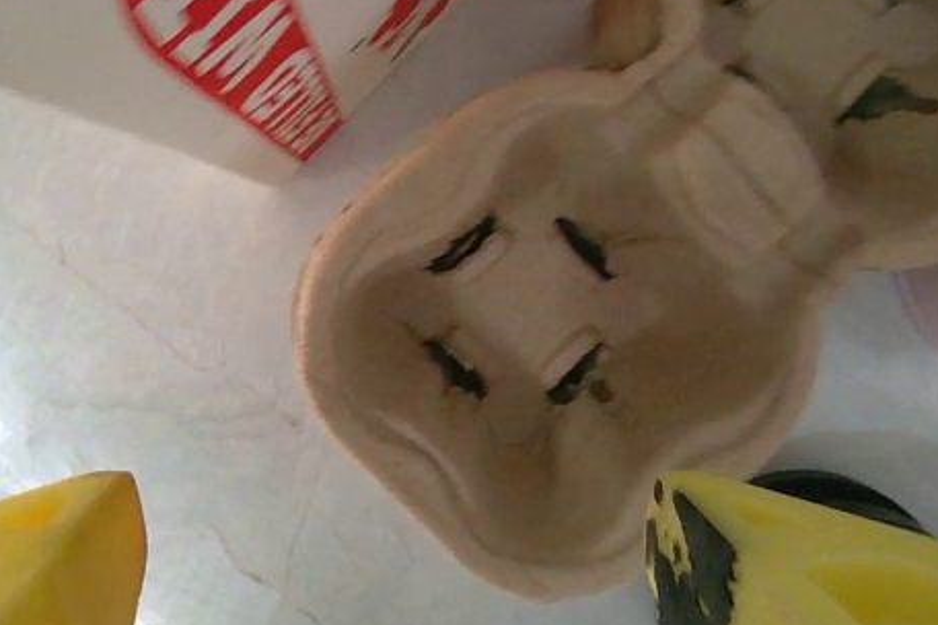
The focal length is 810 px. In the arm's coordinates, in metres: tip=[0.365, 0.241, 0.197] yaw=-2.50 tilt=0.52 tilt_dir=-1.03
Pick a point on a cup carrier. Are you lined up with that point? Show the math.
Cup carrier: at (556, 352)
Spot straight below the gripper: (370, 394)
Offset right in the image ≈ 0.052 m
Offset up in the image ≈ 0.002 m
Image right, in the arm's axes = (cos(yaw), sin(yaw)) = (cos(-2.50), sin(-2.50)) = (-0.801, -0.598)
Image up, in the arm's axes = (-sin(yaw), cos(yaw)) = (0.598, -0.801)
Move = offset right * image right + offset up * image up = 0.052 * (-0.801, -0.598) + 0.002 * (0.598, -0.801) = (-0.040, -0.033) m
Target = tip + move = (0.365, 0.241) + (-0.040, -0.033) = (0.325, 0.208) m
Length of the move = sqrt((-0.040)^2 + (-0.033)^2) = 0.052 m
Lined up (within 0.02 m)? 0.052 >= 0.02, so no
